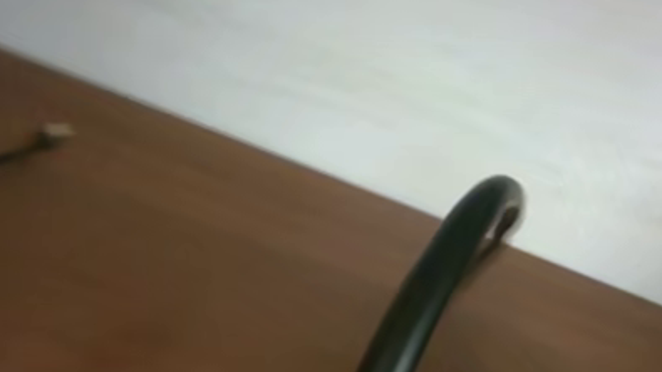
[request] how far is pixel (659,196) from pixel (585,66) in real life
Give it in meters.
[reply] ~0.209 m.
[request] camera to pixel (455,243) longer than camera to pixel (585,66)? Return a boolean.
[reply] False
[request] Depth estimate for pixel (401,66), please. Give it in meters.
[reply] ~0.587 m.
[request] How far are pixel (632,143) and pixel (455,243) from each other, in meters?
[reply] ~0.622 m.
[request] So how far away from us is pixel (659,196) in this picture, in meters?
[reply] ~0.647 m.
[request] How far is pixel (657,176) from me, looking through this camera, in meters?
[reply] ~0.632 m.
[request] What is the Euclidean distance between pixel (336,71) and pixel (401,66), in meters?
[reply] ~0.070 m.
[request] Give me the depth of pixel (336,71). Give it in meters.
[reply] ~0.598 m.
